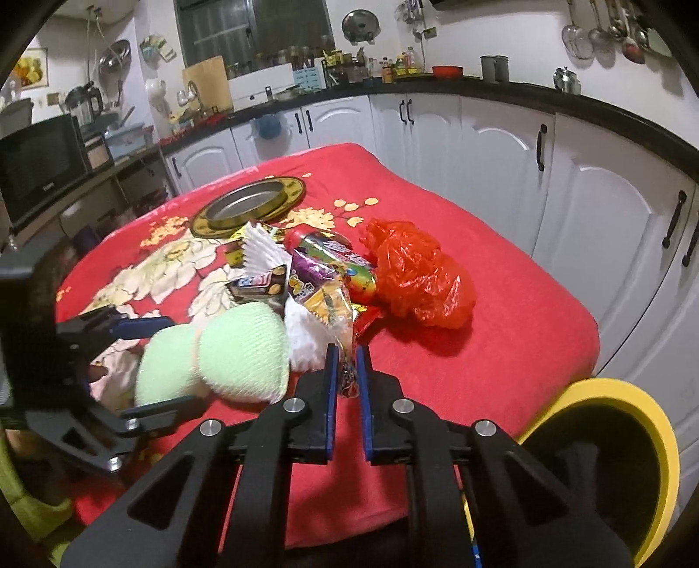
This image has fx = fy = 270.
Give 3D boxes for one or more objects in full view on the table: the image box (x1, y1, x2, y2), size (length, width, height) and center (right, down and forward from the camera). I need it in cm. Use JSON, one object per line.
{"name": "red plastic bag", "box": [360, 219, 476, 329], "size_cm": [10.8, 5.2, 5.3], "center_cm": [3.8, -0.5, 18.5]}

